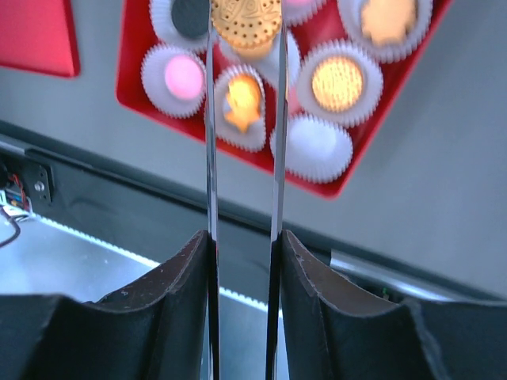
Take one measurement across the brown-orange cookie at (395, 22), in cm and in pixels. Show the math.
True size ≈ 4.3 cm
Edges: (361, 22), (415, 22)
Size in the image = 415 - 361 = 54 px
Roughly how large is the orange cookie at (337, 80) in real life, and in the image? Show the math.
True size ≈ 5.0 cm
Edges: (337, 56), (337, 112)
Size in the image = 112 - 56 = 56 px
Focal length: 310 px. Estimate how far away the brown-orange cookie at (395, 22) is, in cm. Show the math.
Distance = focal length · true size / size in the image = 310 · 4.3 / 54 = 24.7 cm
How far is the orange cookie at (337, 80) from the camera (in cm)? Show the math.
Distance = focal length · true size / size in the image = 310 · 5.0 / 56 = 27.7 cm
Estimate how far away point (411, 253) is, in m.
0.366
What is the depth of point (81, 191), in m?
0.471
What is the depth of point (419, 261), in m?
0.368
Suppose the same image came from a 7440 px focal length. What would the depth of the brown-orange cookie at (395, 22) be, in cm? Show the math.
Distance = focal length · true size / size in the image = 7440 · 4.3 / 54 = 592.4 cm
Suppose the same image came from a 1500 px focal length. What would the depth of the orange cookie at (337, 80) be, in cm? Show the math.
Distance = focal length · true size / size in the image = 1500 · 5.0 / 56 = 133.9 cm
